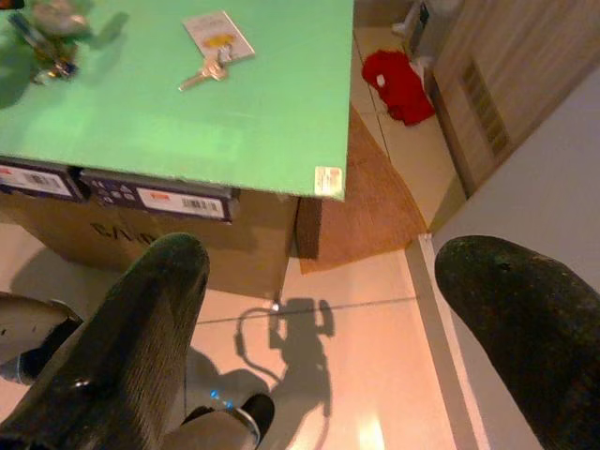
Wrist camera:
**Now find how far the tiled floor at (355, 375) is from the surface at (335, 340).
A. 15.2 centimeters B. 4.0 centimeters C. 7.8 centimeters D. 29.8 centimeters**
C

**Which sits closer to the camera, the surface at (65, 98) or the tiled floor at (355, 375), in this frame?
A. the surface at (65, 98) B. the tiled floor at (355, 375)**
A

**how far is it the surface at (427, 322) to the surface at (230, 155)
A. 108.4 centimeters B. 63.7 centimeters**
B

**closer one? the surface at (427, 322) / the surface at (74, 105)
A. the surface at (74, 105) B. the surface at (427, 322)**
A

